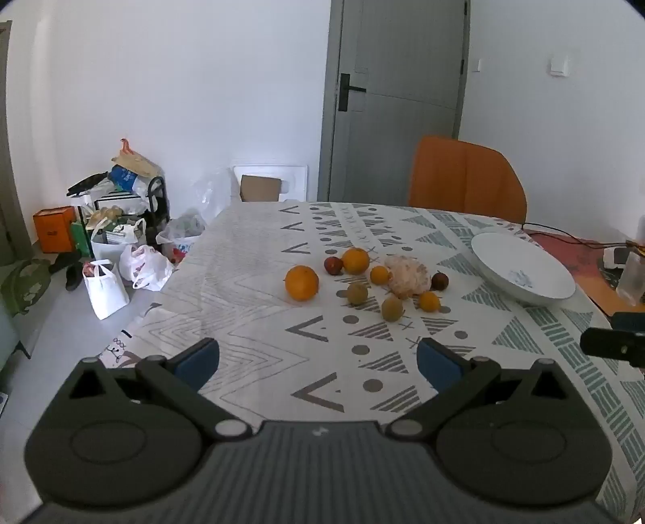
How far away does point (526, 73) sit from the point where this was shot?

Approximately 0.95 metres.

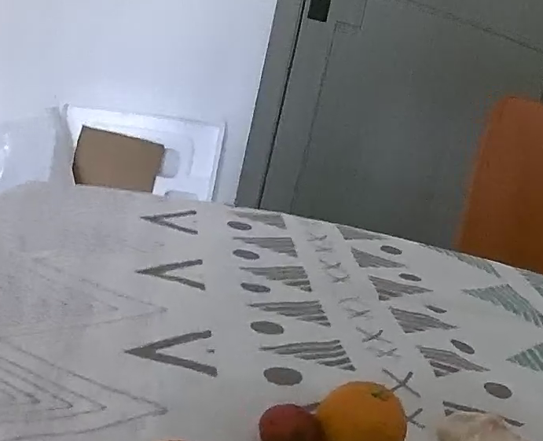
How far away does point (239, 321) sit from the point where this was shot?

Approximately 0.32 metres.

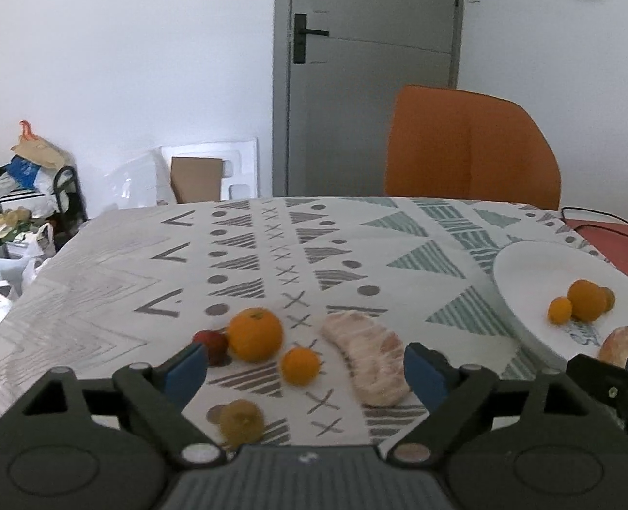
How far away does point (260, 50) sit from the point where this was shot?

Approximately 1.40 metres.

